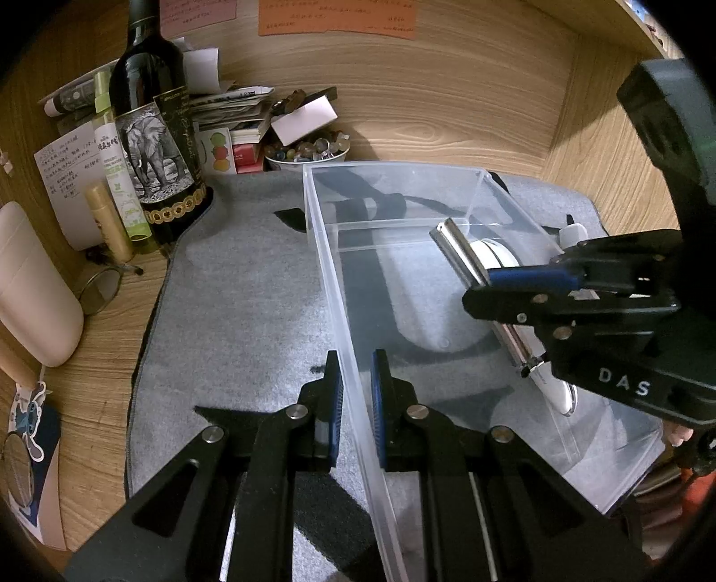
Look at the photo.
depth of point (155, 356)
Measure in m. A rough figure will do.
0.16 m
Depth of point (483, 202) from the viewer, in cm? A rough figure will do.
23 cm
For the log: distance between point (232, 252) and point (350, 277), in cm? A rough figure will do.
11 cm
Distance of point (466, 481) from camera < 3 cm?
No
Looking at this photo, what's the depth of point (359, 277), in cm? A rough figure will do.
22 cm
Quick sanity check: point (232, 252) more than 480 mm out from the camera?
No
